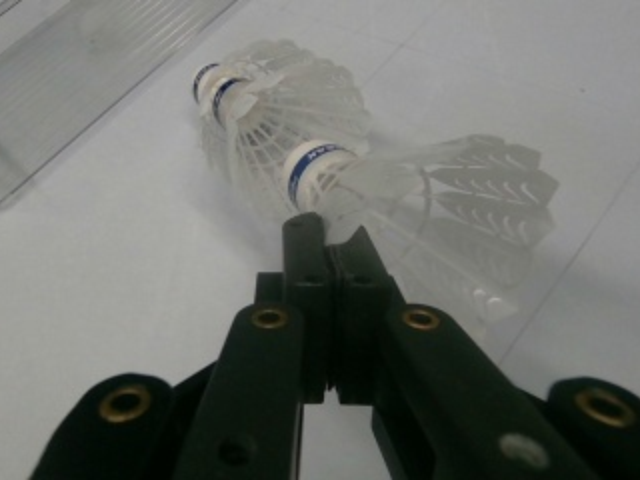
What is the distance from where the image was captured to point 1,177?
245 mm

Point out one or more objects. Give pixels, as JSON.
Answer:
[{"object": "rearmost shuttlecock", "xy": [451, 191]}]

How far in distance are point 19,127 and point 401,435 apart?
1.000ft

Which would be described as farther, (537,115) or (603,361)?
(537,115)

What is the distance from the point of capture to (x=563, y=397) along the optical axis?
2.41 inches

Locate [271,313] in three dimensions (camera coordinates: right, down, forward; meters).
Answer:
(-0.009, 0.013, 0.077)

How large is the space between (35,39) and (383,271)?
369 millimetres

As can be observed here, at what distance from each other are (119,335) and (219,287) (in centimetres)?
4.7

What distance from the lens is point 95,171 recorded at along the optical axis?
232 millimetres

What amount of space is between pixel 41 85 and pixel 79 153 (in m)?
0.089

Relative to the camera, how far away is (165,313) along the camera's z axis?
0.178 m

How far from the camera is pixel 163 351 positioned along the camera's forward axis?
0.170 m

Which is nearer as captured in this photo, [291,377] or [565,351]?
[291,377]

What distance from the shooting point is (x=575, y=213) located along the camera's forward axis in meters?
0.168

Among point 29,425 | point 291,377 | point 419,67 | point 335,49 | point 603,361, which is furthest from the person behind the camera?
point 335,49

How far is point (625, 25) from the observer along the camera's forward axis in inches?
8.30

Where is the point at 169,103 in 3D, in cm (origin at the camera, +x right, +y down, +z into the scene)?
(-8.9, -8.1, 24.9)

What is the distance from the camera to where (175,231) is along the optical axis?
0.199 metres
